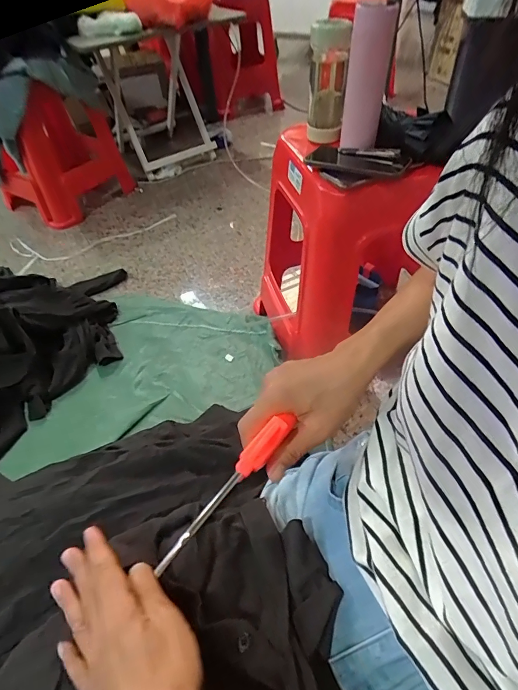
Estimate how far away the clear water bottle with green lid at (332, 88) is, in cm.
68.9
